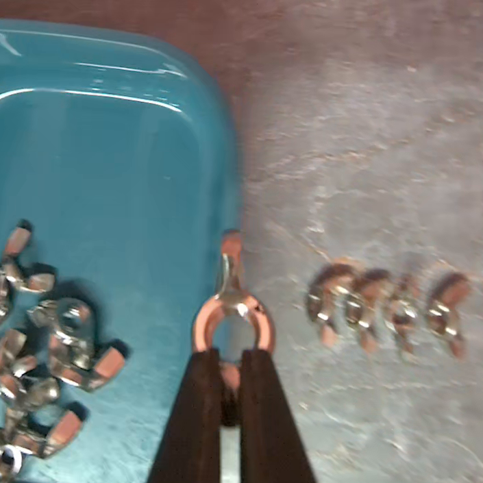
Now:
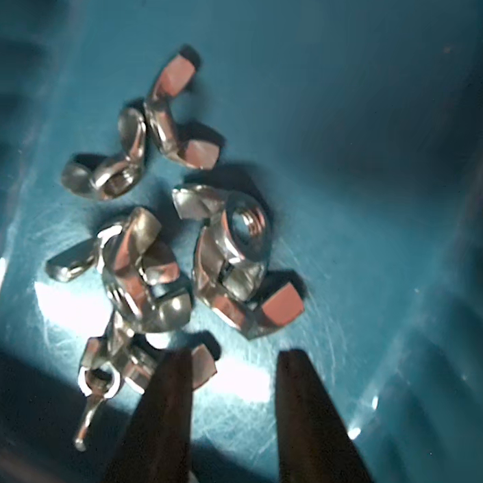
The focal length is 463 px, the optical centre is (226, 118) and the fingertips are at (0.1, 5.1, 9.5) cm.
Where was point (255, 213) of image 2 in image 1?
[80, 308]
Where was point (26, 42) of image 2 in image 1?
out of view
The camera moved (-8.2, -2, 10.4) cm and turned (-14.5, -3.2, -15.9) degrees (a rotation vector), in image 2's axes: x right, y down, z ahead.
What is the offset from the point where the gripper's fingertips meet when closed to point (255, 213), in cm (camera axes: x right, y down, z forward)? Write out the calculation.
In image 1: (80, 308)
Lens distortion: small
Without the rotation = (80, 308) rotated by (14.5, 3.2, 15.9) degrees = (88, 142)
Shift in x = 88 − 255 = -167 px
Pixels from centre = 88 − 226 = -138 px
Depth = (focal length × move right − pixels from centre × move ahead) ÷ shift = (463 × (-8.2) − (-138) × 10.4) ÷ (-167) = (-3796.6 − (-1435.2)) ÷ (-167) = -2361.4 ÷ (-167) = 14.1 cm
Right of the camera ≈ 0.9 cm
Down from the camera ≈ 2.7 cm
Offset = (right, down, depth) − fingertips = (0.9, 2.7, 14.1) − (0.1, 5.1, 9.5) = (0.8, -2.4, 4.6) cm
Between the fingers? no
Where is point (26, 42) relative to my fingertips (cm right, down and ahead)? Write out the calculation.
In image 1: out of view, so can't triangulate
Estimated depth ≈ 13.5 cm
Right of the camera = (x − centre x) × depth ÷ focal length = (26 − 226) × 13.5 ÷ 463 = -5.8 cm
Down from the camera = (y − centre y) × depth ÷ focal length = (42 − 118) × 13.5 ÷ 463 = -2.2 cm
Offset = (right, down, depth) − fingertips = (-5.8, -2.2, 13.5) − (0.1, 5.1, 9.5) = (-5.9, -7.3, 4.0) cm
Between the fingers? no
